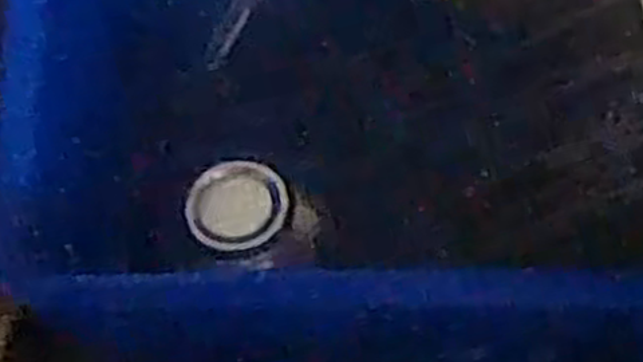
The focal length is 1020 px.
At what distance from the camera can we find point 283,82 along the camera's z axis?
25.69 inches

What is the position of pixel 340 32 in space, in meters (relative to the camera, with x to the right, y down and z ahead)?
(0.013, -0.094, 0.658)

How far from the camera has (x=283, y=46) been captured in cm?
65.6

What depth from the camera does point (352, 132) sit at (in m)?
0.65

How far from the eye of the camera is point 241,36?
65.2cm

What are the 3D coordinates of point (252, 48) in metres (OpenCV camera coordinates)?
(-0.043, -0.083, 0.653)

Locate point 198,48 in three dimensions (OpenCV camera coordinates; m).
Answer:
(-0.076, -0.082, 0.650)

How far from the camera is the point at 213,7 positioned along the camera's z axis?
0.65 m

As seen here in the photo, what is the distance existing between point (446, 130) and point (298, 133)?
0.306 ft

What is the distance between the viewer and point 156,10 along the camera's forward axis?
0.65 metres

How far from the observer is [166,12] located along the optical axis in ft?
2.12

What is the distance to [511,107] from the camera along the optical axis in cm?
63.1

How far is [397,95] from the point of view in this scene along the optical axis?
65.3 centimetres
